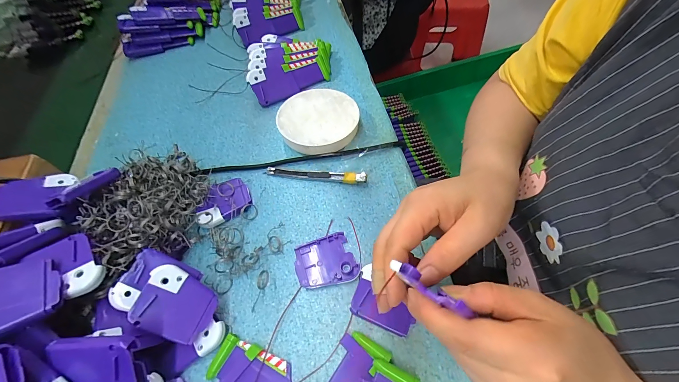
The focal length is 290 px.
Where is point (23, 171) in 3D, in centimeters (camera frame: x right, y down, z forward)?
(-34.3, -2.1, 31.3)

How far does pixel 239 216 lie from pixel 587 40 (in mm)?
368

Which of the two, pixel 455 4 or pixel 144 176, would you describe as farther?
pixel 455 4

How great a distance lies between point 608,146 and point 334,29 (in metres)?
0.478

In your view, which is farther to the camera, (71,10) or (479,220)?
(71,10)

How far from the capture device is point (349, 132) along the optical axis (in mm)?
360

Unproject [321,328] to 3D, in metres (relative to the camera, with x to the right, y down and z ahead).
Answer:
(-0.017, 0.128, 0.269)

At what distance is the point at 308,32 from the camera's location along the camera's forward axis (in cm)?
53.1

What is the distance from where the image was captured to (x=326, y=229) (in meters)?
0.324

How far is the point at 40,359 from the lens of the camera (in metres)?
0.197

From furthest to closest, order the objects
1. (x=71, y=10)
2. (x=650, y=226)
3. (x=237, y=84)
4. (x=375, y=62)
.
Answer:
(x=375, y=62)
(x=71, y=10)
(x=237, y=84)
(x=650, y=226)

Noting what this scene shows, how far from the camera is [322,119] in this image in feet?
1.223

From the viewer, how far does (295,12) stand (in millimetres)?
525

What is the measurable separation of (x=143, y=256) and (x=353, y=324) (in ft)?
0.654

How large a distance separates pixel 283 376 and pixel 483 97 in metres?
0.380

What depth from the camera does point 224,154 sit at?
390 millimetres

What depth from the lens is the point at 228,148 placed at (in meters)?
0.396

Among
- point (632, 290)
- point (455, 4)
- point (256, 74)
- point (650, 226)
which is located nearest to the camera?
point (650, 226)

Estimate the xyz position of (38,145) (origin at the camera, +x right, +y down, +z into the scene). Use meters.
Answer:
(-0.532, -0.080, 0.509)

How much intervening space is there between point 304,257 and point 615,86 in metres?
0.294

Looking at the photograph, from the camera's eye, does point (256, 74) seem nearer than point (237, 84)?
Yes

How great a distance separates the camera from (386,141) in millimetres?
387

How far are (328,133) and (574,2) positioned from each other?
25.9cm
